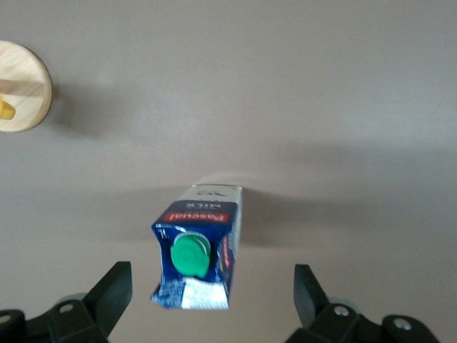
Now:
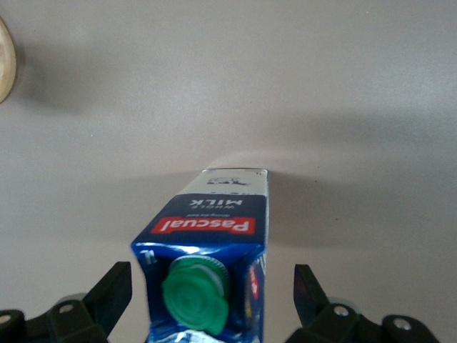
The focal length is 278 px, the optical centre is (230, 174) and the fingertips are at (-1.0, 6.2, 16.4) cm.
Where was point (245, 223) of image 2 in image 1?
[221, 216]
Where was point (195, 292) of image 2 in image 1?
[190, 253]
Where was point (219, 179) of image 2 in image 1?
[205, 191]
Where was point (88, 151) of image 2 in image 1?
[102, 167]
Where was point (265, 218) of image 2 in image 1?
[236, 217]
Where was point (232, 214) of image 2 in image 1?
[214, 212]
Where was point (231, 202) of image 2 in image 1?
[213, 205]
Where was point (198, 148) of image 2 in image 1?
[190, 168]
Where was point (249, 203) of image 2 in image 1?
[225, 206]
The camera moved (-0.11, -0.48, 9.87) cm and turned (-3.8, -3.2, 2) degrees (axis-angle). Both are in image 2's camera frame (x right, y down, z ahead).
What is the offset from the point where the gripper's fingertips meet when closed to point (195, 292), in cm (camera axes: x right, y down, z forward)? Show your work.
Same point in image 1: (190, 253)
Lens distortion: small
Corrected for the turn = (190, 253) rotated by (3.8, 3.2, -2) degrees = (209, 234)
Shift in y = 234 − 292 = -58 px
Pixels from centre = 234 − 174 = 60 px
Depth = (focal length × move down − pixels from centre × move ahead) / shift = (278 × (-0.48) − 60 × 9.87) / (-58) = (-133.44 − 592.2) / (-58) = -725.64 / (-58) = 12.5 cm
Right of the camera = (x − centre x) × depth / focal length = (195 − 230) × 12.5 / 278 = -1.6 cm
Down from the camera = (y − centre y) × depth / focal length = (292 − 174) × 12.5 / 278 = 5.3 cm
Offset = (right, down, depth) − fingertips = (-1.6, 5.3, 12.5) − (-1.0, 6.2, 16.4) = (-0.6, -0.9, -3.9) cm
Between the fingers? maybe
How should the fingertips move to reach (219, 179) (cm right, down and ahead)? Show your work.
Same point in image 1: (205, 191)
Lens distortion: small
Corrected for the turn = (205, 191) rotated by (3.8, 3.2, -2) degrees = (221, 173)
Shift in y = 173 − 179 = -6 px, too small to triangulate
Estimated depth ≈ 26.8 cm
Right of the camera = (x − centre x) × depth / focal length = (219 − 230) × 26.8 / 278 = -1.1 cm
Down from the camera = (y − centre y) × depth / focal length = (179 − 174) × 26.8 / 278 = 0.5 cm
Offset = (right, down, depth) − fingertips = (-1.1, 0.5, 26.8) − (-1.0, 6.2, 16.4) = (-0.1, -5.7, 10.4) cm
Between the fingers? no
